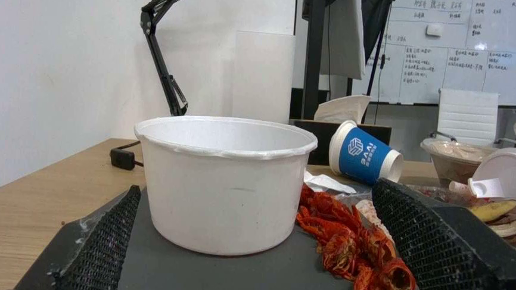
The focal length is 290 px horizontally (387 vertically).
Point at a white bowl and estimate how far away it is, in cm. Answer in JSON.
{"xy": [224, 182], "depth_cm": 26.9}
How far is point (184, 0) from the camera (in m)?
0.717
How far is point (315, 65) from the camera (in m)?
0.918
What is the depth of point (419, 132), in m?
2.772
